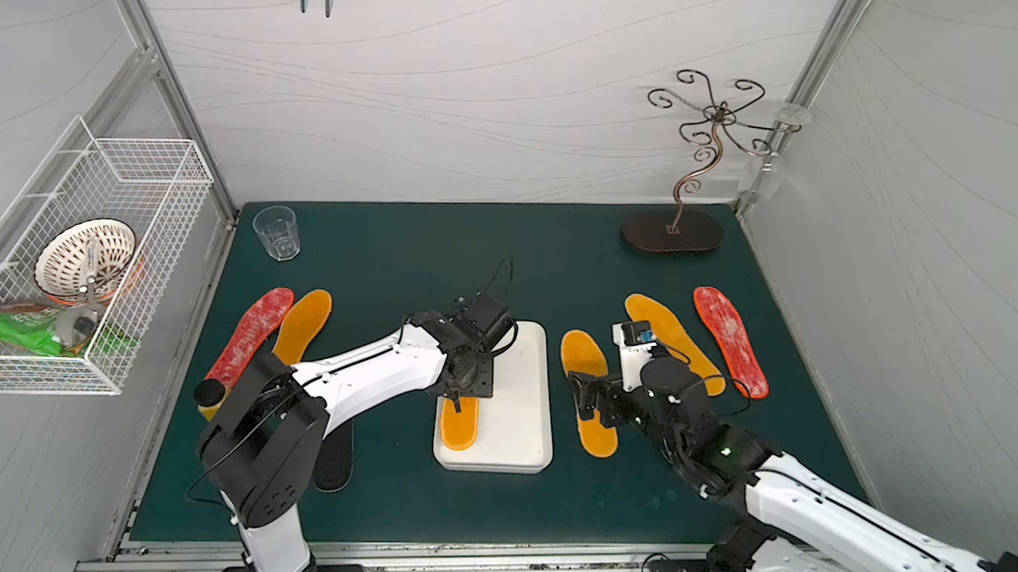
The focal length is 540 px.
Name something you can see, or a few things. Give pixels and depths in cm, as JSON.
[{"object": "clear drinking glass", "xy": [276, 225], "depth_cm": 115.9}]
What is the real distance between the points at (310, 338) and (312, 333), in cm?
1.2
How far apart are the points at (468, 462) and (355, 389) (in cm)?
39.9
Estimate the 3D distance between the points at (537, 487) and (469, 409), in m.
0.162
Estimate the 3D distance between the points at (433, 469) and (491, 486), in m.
0.096
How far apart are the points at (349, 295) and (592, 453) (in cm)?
54.1
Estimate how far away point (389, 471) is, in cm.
86.4
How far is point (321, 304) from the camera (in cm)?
106.9
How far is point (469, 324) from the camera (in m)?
0.709
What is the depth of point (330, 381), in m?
0.508
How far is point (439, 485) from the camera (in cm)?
85.1
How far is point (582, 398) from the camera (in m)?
0.753
